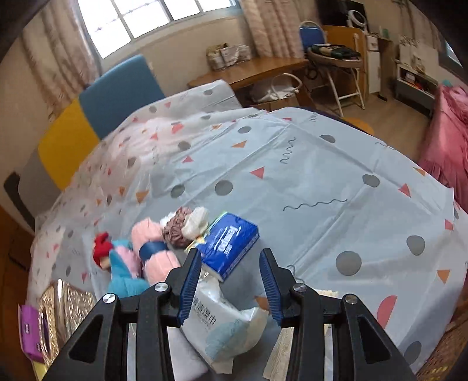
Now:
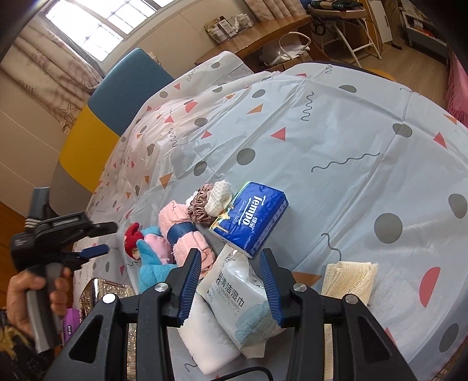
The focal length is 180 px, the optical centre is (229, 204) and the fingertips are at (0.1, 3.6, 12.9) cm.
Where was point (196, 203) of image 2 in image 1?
[173, 224]
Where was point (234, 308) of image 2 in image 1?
[206, 325]
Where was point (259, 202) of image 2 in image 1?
[234, 231]
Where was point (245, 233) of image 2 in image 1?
[220, 258]
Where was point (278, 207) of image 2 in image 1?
[251, 239]
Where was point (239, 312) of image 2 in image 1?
[210, 329]
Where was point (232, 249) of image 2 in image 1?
[203, 272]
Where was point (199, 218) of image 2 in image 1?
[175, 239]
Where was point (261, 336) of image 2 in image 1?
[230, 353]
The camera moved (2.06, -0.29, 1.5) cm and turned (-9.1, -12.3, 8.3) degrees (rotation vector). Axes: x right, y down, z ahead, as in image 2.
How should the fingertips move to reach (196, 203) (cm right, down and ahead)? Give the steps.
Match in image 1: (173, 224)
Lens distortion: too large to triangulate
Estimated depth ≈ 22.7 cm
Right of the camera ≈ -4.3 cm
Down from the camera ≈ -0.2 cm
Offset = (right, down, depth) − fingertips = (-4.3, -0.2, 22.7) − (0.1, 3.6, 12.9) = (-4.4, -3.8, 9.8) cm
Between the fingers? no
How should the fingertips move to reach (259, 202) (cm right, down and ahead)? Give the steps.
Match in image 1: (234, 231)
Lens distortion: small
With the camera's turn undone = (234, 231) rotated by (9.1, 12.3, -8.3) degrees = (275, 199)
Parallax in x = 275 − 259 = 16 px
Pixels from centre = 275 − 229 = 46 px
Depth = (focal length × move right − pixels from centre × move ahead) ÷ parallax = (180 × 2.06 − 46 × 1.5) ÷ 16 = (370.8 − 69) ÷ 16 = 301.8 ÷ 16 = 18.9 cm
Right of the camera = (x − centre x) × depth ÷ focal length = (259 − 229) × 18.9 ÷ 180 = 3.1 cm
Down from the camera = (y − centre y) × depth ÷ focal length = (202 − 204) × 18.9 ÷ 180 = -0.2 cm
Offset = (right, down, depth) − fingertips = (3.1, -0.2, 18.9) − (0.1, 3.6, 12.9) = (3.0, -3.8, 6.0) cm
Between the fingers? no
